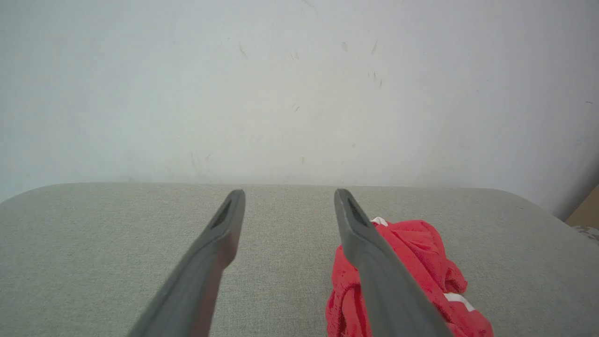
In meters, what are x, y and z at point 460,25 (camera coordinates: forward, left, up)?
(0.473, -0.341, 0.292)

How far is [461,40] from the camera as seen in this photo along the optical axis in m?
0.49

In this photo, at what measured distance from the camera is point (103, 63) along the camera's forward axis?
1.394ft

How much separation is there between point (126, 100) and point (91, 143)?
138mm

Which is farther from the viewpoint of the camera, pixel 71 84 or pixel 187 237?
pixel 71 84

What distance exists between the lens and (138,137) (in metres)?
0.50

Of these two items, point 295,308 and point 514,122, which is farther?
point 514,122

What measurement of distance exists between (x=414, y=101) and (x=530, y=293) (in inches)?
16.20

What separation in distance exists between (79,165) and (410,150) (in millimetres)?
809

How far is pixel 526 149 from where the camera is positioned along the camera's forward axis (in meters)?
0.66

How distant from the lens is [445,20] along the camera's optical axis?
46.5 centimetres

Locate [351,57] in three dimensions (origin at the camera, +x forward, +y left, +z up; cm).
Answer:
(47.8, -11.0, 22.0)

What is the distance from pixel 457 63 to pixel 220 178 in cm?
61.9

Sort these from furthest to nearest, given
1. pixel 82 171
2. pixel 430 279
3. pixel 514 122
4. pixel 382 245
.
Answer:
1. pixel 514 122
2. pixel 82 171
3. pixel 430 279
4. pixel 382 245

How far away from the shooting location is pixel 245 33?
1.421 ft

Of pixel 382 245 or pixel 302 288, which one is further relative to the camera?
pixel 302 288

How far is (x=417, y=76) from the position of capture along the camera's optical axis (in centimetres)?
51.5

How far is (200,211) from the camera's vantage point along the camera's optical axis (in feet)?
1.16

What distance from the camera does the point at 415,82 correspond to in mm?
521

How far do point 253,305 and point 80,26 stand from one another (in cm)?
54.5

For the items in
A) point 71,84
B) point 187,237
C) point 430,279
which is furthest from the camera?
point 71,84

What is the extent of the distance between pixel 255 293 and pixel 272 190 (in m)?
0.21

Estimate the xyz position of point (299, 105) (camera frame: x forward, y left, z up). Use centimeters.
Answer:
(51.5, -0.1, 12.8)
